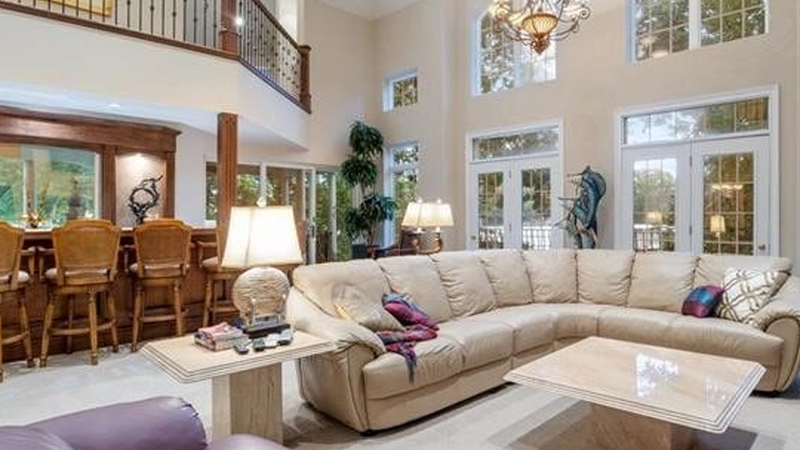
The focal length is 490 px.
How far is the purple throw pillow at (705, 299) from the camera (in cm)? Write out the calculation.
Endpoints: (683, 302), (720, 302)
Real size ≈ 29.3 cm
Apparent size = 720 − 683 = 37 px
Depth = focal length × real size / apparent size = 490 × 29.3 / 37 = 388.0 cm
